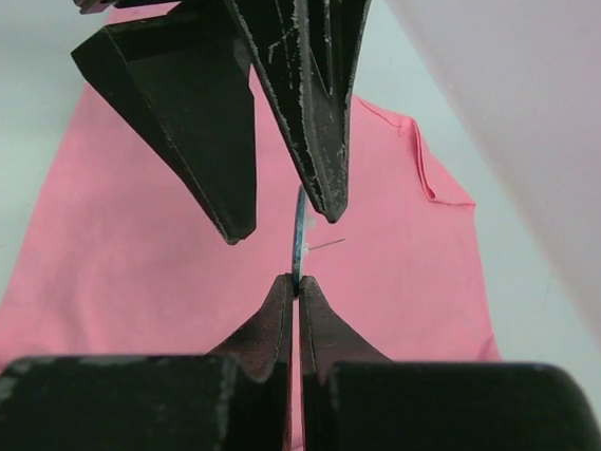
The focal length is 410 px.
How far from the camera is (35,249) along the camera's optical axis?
0.877 ft

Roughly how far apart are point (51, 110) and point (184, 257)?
153 mm

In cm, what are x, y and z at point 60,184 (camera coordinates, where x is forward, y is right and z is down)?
(29.4, -17.2, -2.9)

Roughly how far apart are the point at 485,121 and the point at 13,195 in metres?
0.585

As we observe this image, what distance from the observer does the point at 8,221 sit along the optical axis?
0.886ft

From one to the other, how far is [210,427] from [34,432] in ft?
0.044

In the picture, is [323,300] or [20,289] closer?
[323,300]

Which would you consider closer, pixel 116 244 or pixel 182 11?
pixel 182 11

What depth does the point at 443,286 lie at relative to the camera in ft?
1.469

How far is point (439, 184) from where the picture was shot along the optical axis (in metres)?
0.512

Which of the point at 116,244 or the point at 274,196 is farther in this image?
the point at 274,196

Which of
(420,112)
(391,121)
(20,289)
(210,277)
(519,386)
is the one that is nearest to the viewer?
(519,386)

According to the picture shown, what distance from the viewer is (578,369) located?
20.13 inches

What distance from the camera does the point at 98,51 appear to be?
12.3 cm

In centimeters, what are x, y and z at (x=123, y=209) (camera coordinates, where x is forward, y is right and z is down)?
(30.8, -13.3, -1.2)

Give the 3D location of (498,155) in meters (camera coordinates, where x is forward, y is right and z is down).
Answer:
(0.605, 0.289, -0.102)

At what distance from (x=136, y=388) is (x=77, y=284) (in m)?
0.275

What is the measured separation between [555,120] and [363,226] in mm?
319

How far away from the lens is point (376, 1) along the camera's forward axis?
65.6 cm

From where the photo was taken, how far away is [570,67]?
50.9 centimetres

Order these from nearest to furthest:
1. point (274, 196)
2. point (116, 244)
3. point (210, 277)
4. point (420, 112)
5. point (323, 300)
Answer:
point (323, 300)
point (116, 244)
point (210, 277)
point (274, 196)
point (420, 112)

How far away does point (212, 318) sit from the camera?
1.010ft

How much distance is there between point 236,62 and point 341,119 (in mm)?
47
